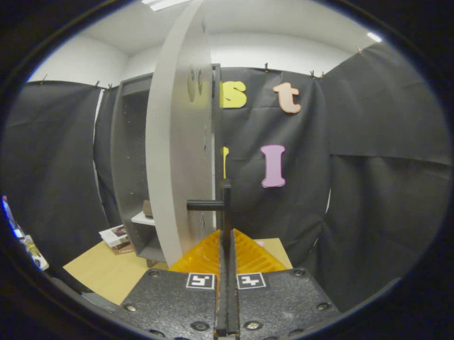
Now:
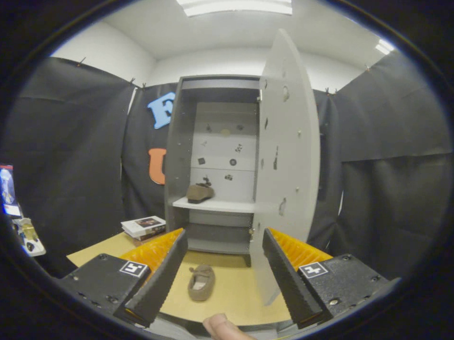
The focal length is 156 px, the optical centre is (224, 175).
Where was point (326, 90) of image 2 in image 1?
[311, 73]
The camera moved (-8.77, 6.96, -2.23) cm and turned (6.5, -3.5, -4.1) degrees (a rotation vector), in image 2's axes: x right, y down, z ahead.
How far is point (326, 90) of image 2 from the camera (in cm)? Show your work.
Same point in image 1: (311, 73)
Lens distortion: too large to triangulate
Estimated depth ≈ 93.3 cm
